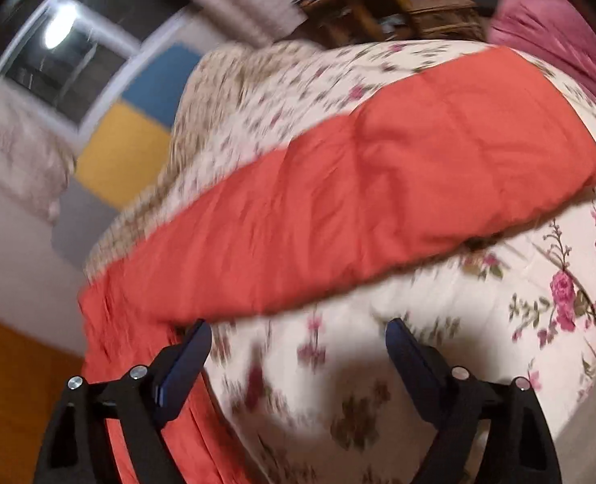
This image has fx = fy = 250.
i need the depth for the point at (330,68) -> 12.5 inches
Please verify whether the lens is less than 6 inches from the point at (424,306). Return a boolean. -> true
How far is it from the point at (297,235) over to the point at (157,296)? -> 7.0 inches
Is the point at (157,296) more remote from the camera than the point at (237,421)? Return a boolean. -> true
